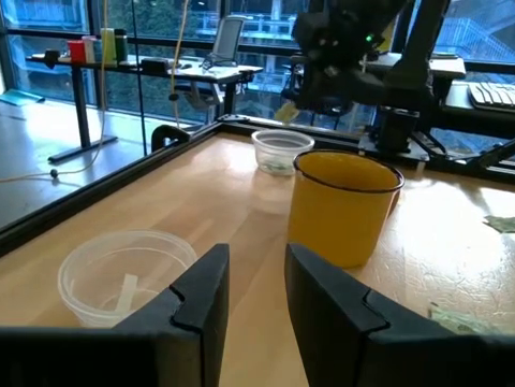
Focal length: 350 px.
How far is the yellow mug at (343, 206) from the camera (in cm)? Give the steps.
True size ≈ 9.5 cm
Endpoints: (295, 185), (382, 224)
Size in pixels = √((382 - 295)² + (224 - 185)²) = 95 px
Distance = focal length · true size / size in pixels = 350 · 9.5 / 95 = 35.0 cm
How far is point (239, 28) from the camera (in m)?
2.61
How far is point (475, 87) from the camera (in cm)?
101.8
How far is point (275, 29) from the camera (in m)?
2.97
